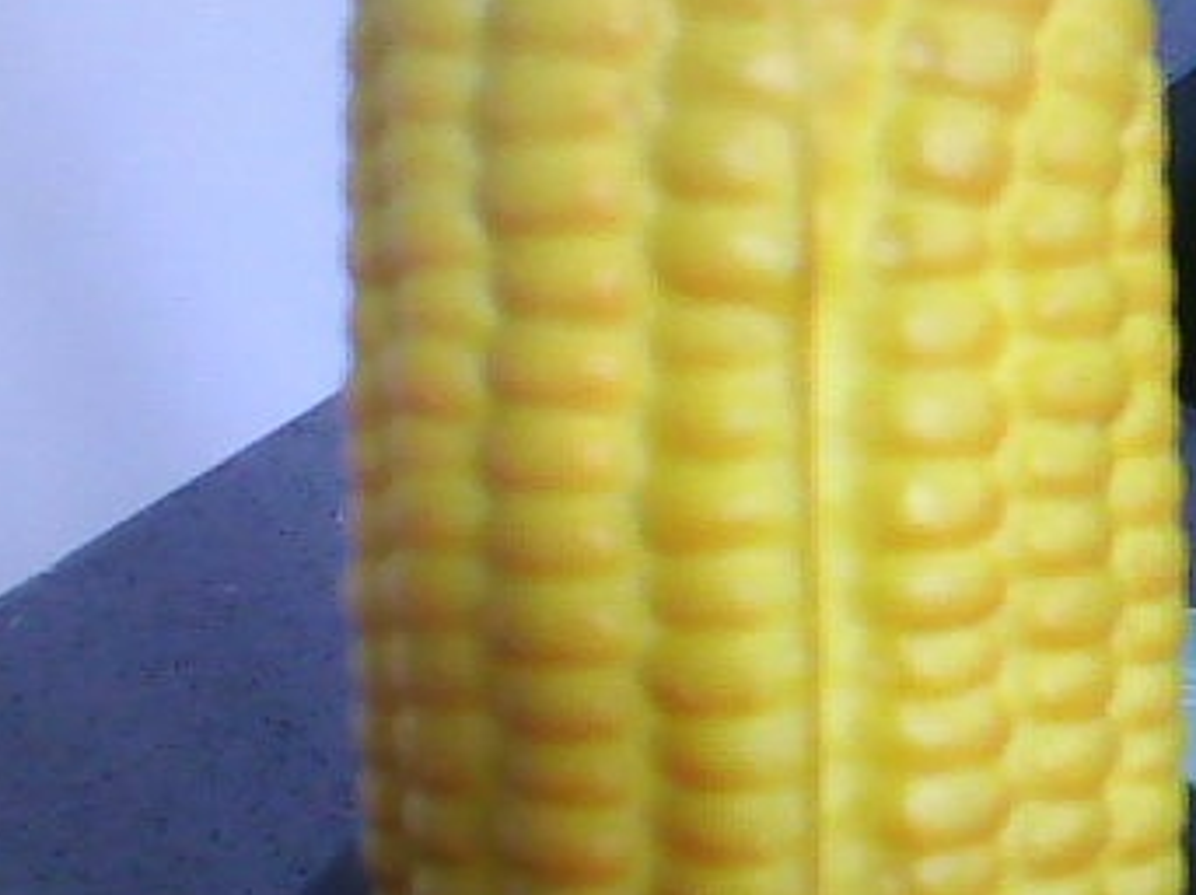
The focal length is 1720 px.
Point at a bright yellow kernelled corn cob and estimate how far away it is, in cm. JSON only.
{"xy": [781, 589], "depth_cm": 8.5}
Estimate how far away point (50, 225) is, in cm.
45.9
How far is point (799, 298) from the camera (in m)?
0.08
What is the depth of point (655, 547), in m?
0.09
